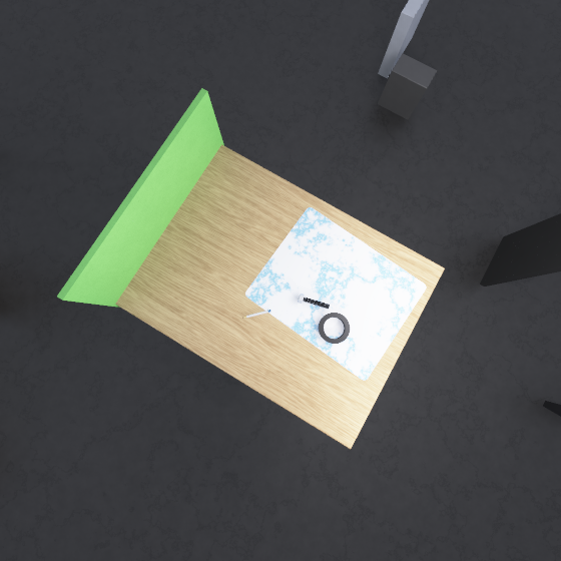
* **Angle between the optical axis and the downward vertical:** 8°
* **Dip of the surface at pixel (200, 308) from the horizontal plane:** 0°
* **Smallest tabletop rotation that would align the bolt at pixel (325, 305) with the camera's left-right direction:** 17°
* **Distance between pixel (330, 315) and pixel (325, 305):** 4 cm
